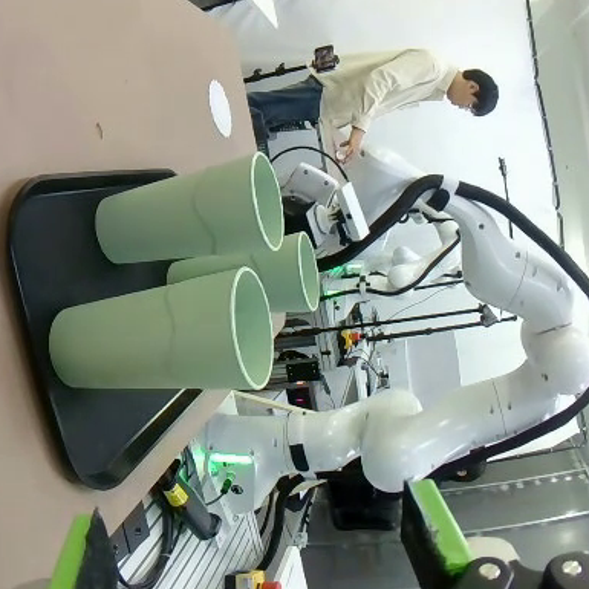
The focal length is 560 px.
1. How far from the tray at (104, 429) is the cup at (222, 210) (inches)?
8.4 in
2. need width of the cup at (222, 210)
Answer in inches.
2.6 in
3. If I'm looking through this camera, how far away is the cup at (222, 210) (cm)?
42.2 cm
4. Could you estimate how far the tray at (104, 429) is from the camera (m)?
0.460 m
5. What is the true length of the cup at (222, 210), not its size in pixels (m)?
0.164 m
